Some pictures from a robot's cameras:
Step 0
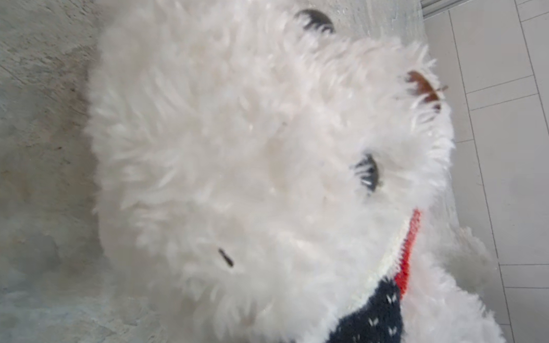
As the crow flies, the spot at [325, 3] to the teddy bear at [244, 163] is 332 millimetres.
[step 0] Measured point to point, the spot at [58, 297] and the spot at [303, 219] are 104 millimetres apart.
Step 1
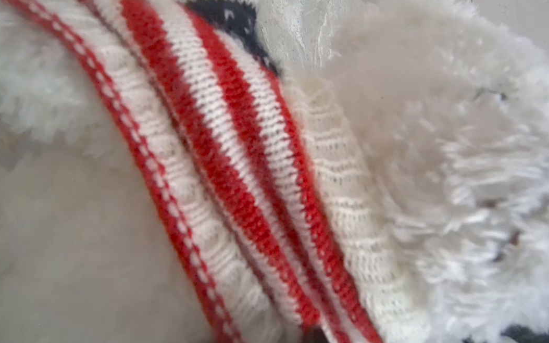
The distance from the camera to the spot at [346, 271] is 88 millimetres.
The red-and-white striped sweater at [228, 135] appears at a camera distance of 81 millimetres.
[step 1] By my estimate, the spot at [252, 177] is 83 millimetres from the camera.
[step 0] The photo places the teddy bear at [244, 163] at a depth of 88 millimetres.
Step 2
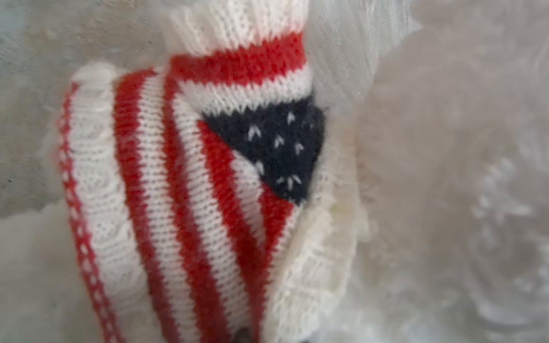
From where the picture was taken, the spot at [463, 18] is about 97 millimetres away.
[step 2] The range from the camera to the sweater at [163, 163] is 94 millimetres.
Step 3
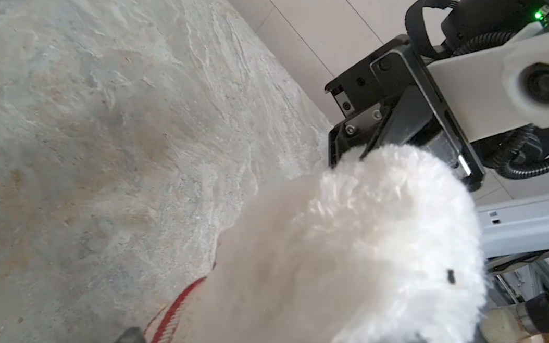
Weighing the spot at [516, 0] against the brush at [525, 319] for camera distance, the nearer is the spot at [516, 0].
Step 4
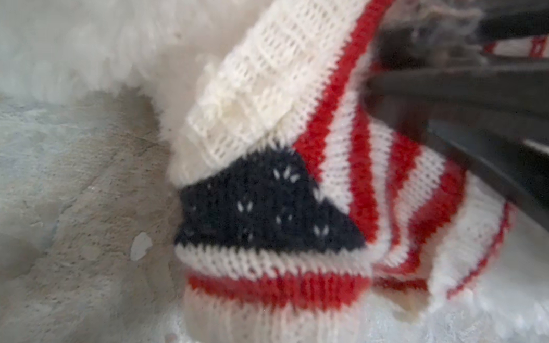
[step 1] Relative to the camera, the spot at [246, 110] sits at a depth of 81 millimetres.
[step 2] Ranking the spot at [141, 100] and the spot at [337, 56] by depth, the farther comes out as the spot at [337, 56].
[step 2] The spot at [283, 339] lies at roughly 82 millimetres from the camera.
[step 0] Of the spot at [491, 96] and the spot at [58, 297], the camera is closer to the spot at [58, 297].
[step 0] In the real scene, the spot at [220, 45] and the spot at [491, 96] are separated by 810 millimetres, point to point.
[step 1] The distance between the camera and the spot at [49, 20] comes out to 77 millimetres.
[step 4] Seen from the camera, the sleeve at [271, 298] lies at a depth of 77 millimetres.
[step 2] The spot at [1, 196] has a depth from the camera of 163 millimetres.
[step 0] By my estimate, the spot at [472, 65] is 763 millimetres from the camera.
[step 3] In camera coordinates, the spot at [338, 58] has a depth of 763 millimetres.
